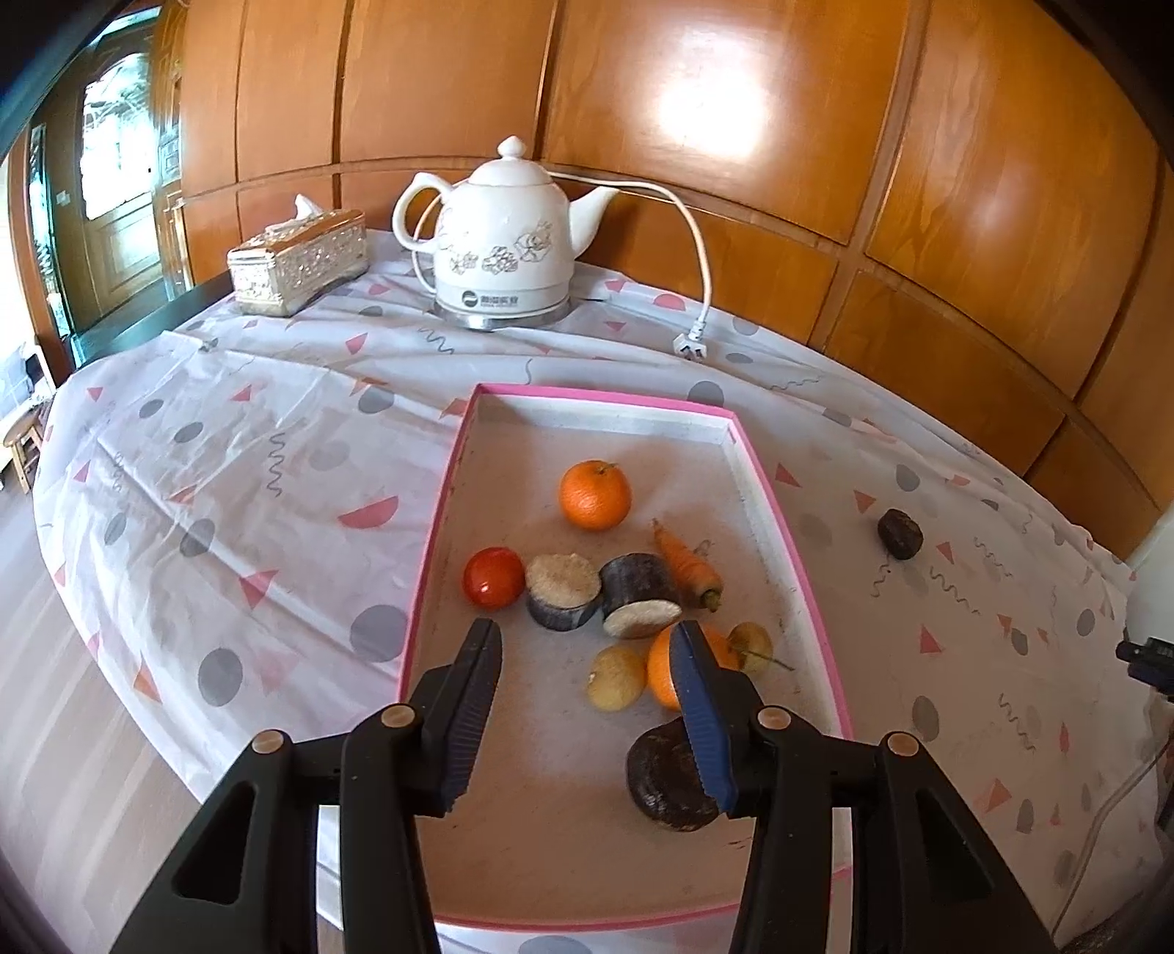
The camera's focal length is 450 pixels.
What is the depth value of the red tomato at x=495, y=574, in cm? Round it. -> Around 20 centimeters.
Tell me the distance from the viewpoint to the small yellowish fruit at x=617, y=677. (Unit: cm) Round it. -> Somewhere near 17 centimeters.
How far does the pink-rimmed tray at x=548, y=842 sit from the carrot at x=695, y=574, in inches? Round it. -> About 6 inches.
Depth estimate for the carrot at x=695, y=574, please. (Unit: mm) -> Roughly 221 millimeters from the viewpoint.
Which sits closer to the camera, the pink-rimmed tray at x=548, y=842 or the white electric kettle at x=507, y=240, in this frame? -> The pink-rimmed tray is closer.
